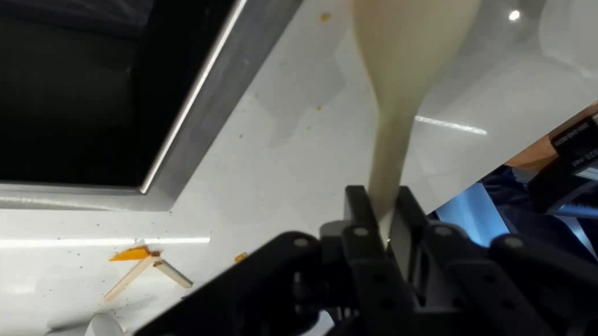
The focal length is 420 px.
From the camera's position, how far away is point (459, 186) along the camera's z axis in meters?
0.291

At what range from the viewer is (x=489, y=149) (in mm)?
254

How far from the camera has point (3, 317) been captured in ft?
0.891

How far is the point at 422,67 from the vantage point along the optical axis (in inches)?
5.41

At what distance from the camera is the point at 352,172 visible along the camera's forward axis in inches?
9.14

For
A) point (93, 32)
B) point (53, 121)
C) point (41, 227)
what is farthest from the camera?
point (93, 32)

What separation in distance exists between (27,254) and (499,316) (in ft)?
0.722

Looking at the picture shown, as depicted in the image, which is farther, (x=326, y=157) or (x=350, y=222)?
(x=326, y=157)

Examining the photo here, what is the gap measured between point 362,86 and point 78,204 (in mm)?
132

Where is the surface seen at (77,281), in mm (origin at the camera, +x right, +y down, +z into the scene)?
(-135, 69, 256)

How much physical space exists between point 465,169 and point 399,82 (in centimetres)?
15.1

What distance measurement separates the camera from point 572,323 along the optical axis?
0.343 feet

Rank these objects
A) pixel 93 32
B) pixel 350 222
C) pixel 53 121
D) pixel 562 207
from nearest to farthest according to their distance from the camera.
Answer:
pixel 350 222 < pixel 53 121 < pixel 93 32 < pixel 562 207

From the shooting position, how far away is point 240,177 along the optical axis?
204 mm

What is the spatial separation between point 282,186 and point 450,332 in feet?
0.468

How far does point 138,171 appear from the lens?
0.598 feet

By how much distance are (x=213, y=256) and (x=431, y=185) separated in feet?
0.496

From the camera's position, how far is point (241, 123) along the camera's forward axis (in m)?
0.170

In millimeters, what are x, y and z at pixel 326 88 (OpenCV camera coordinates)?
(11, -31, 165)

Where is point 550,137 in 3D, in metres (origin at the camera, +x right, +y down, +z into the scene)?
(0.225, -0.027, 0.377)

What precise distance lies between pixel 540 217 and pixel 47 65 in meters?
1.698

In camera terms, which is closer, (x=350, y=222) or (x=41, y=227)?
(x=350, y=222)
